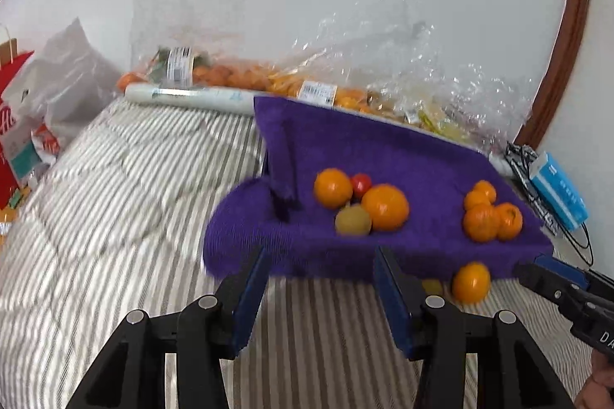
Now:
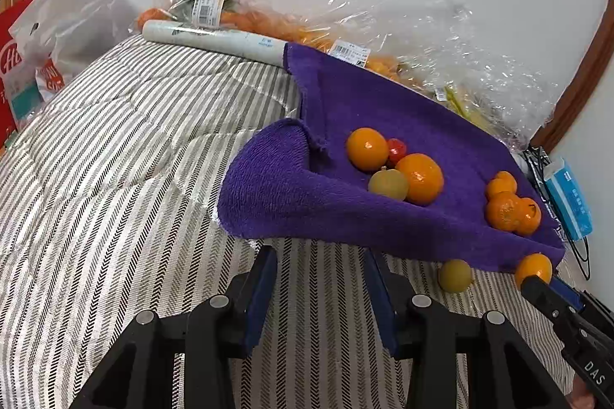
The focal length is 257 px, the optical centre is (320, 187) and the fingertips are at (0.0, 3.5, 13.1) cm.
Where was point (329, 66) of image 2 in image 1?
[295, 114]
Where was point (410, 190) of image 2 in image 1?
[374, 222]
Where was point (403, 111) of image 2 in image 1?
[373, 142]
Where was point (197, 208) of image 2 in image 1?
[188, 260]
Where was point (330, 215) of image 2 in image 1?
[300, 256]
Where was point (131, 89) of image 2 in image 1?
[122, 155]
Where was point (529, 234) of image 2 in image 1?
[512, 239]
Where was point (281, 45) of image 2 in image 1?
[250, 97]
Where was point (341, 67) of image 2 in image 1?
[307, 112]
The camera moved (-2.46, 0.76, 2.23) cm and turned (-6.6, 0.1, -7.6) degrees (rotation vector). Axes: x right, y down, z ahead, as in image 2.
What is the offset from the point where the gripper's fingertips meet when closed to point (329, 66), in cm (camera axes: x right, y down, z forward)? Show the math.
Same point in image 1: (295, 114)
Lens distortion: small
Without the rotation = (295, 114) rotated by (6.6, -0.1, 7.6) degrees = (306, 78)
Parallax in x = 306 - 329 = -23 px
Pixels from centre = 306 - 320 = -14 px
Depth = (focal length · move right - pixels from centre · move ahead) / parallax = (257 · (-2.46) - (-14) · 2.23) / (-23) = (-632.22 - (-31.22)) / (-23) = -601 / (-23) = 26.1 cm
Right of the camera ≈ 1.0 cm
Down from the camera ≈ -13.3 cm
Offset = (right, down, depth) - fingertips = (1.0, -13.3, 26.1) - (0.0, 3.5, 13.1) = (1.0, -16.8, 13.0) cm
Between the fingers? no
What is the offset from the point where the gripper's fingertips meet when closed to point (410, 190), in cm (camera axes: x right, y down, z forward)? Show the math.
Same point in image 1: (374, 222)
Lens distortion: small
Without the rotation = (374, 222) rotated by (6.6, -0.1, 7.6) degrees = (370, 199)
Parallax in x = 370 - 410 = -40 px
Pixels from centre = 370 - 320 = 50 px
Depth = (focal length · move right - pixels from centre · move ahead) / parallax = (257 · (-2.46) - 50 · 2.23) / (-40) = (-632.22 - 111.5) / (-40) = -743.72 / (-40) = 18.6 cm
Right of the camera ≈ 6.8 cm
Down from the camera ≈ 0.2 cm
Offset = (right, down, depth) - fingertips = (6.8, 0.2, 18.6) - (0.0, 3.5, 13.1) = (6.8, -3.3, 5.5) cm
Between the fingers? no
